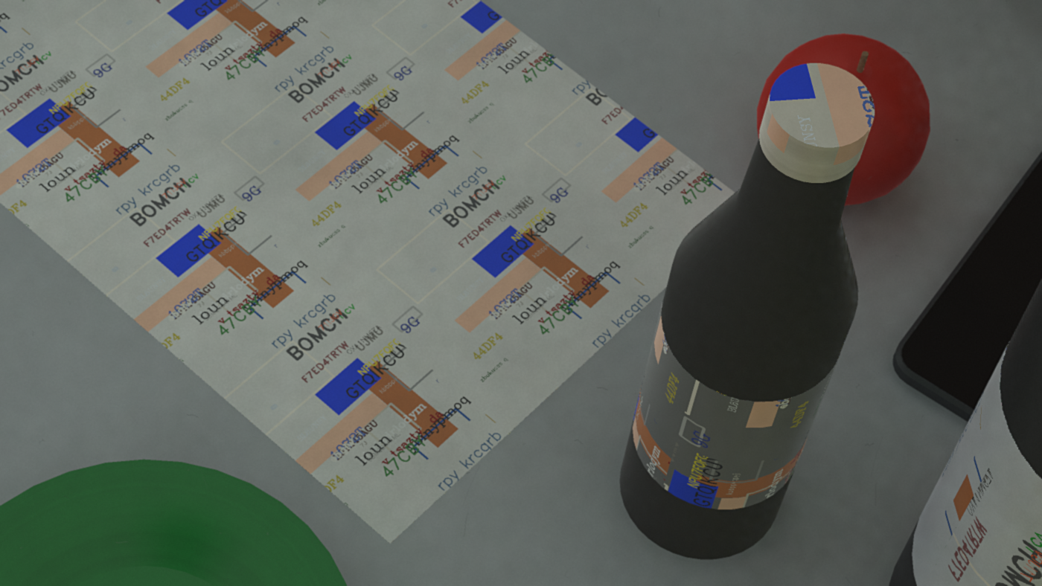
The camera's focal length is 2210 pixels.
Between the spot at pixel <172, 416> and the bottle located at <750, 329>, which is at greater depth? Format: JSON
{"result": "spot at pixel <172, 416>"}

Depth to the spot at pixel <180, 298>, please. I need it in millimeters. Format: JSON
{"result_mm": 843}

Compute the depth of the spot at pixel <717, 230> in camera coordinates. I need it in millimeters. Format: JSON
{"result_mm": 676}

